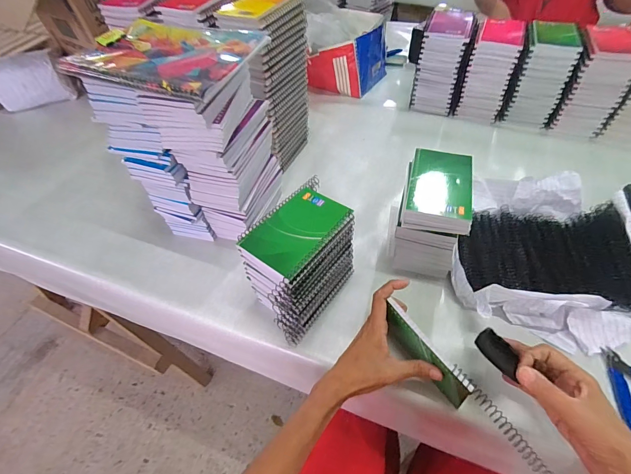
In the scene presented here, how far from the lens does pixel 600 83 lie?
2.128 feet

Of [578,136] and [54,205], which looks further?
[578,136]

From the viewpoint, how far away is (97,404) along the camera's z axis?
1116 millimetres

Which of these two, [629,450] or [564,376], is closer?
[629,450]

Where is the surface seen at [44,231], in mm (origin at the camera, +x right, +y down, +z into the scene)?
(-492, -11, 621)

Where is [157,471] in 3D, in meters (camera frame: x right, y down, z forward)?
(-0.466, 0.690, 1.007)

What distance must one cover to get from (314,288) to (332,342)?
85 millimetres

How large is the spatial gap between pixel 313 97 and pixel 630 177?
682 mm

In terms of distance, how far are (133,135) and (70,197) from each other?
34.0 centimetres

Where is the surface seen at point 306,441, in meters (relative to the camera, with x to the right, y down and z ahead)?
(-0.009, 0.220, 0.366)

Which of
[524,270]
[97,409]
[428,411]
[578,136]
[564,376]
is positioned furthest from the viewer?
[97,409]

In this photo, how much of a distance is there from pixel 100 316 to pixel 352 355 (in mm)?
986

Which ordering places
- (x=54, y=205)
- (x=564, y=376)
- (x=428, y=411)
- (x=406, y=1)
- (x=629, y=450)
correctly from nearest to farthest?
(x=629, y=450), (x=564, y=376), (x=428, y=411), (x=54, y=205), (x=406, y=1)

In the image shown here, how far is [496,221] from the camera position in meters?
0.566

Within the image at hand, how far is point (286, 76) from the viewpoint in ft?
1.947

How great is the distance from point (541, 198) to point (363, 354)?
16.08 inches

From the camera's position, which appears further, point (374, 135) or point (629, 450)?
point (374, 135)

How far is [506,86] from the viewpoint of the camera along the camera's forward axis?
2.310 feet

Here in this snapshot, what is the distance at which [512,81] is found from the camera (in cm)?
69.3

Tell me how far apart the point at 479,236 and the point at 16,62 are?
1102mm

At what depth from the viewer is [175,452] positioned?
3.415 feet

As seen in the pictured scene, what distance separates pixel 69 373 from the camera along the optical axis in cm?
114.3

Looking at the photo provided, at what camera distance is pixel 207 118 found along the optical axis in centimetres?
38.8
